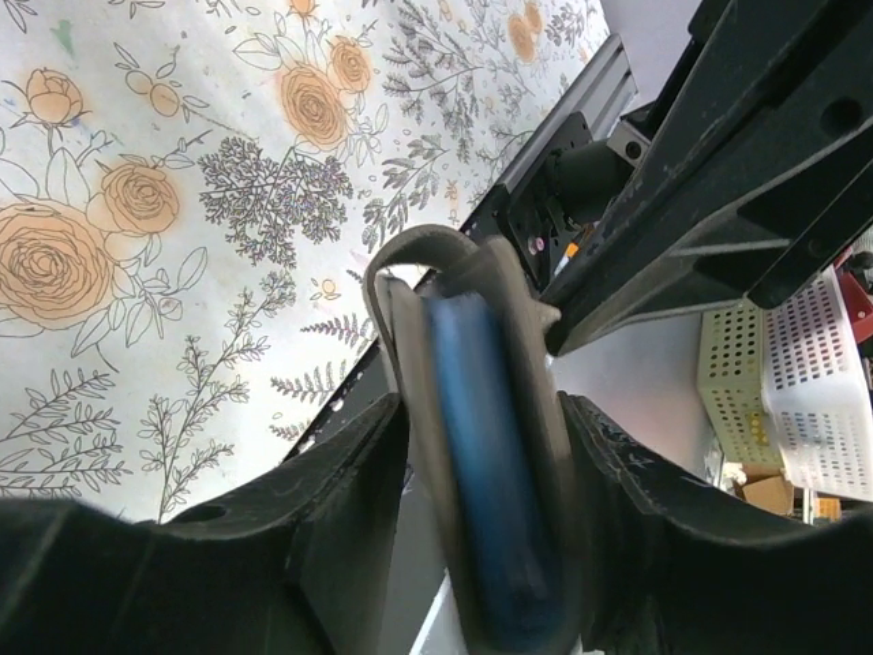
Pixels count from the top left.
[request] I want to know the distance between the gripper fingertips and the floral cloth @ 179,153. Round it.
[reply] 17 centimetres
